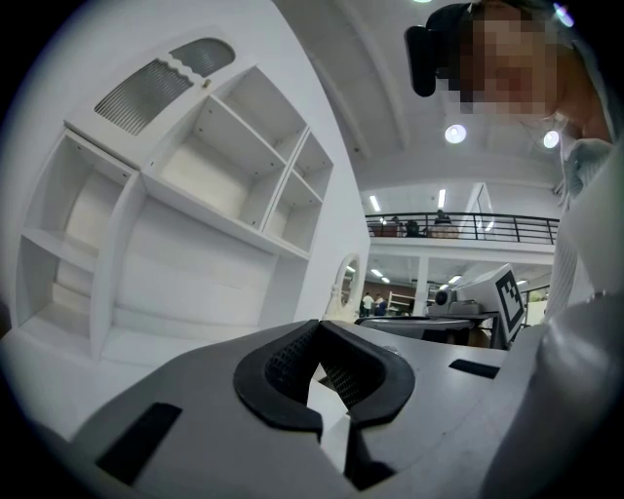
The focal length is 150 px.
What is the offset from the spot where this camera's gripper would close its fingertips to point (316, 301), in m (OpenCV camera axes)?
(0.007, 0.391, 1.086)

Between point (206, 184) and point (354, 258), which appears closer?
point (206, 184)

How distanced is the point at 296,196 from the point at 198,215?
19.49 inches

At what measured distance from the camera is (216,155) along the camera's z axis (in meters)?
0.528

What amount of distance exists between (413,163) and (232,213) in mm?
5613

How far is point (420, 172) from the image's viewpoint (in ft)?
12.650

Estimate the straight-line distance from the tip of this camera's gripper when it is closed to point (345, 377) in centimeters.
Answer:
4.7

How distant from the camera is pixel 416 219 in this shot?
3846mm

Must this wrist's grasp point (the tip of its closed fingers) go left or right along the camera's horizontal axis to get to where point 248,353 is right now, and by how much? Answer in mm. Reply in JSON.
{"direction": "left", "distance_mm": 41}

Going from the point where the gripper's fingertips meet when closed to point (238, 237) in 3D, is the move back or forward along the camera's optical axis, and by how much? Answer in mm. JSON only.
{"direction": "forward", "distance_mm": 526}

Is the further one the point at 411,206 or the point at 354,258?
the point at 411,206

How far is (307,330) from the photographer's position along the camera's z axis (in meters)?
0.094

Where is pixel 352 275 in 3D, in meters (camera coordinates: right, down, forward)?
(0.501, 0.353, 1.906)

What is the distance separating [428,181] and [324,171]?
4821mm

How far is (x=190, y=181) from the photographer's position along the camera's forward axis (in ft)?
1.522

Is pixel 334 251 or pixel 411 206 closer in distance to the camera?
pixel 334 251

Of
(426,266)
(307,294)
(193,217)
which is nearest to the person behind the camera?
(193,217)

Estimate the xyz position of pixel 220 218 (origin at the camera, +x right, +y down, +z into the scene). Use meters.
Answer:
(-0.294, -0.094, 0.414)

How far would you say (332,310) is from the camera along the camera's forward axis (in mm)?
1377

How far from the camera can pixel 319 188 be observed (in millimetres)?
849

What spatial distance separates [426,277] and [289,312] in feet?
12.244

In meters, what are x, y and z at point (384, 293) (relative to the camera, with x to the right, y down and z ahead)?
(2.966, 1.917, 5.779)

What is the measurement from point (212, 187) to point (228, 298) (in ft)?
1.694

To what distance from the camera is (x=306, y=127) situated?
0.642 metres

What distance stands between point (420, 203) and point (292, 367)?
20.453 feet

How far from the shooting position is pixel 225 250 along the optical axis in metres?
0.623

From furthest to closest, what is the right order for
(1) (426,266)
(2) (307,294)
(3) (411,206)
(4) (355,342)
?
1. (3) (411,206)
2. (1) (426,266)
3. (2) (307,294)
4. (4) (355,342)
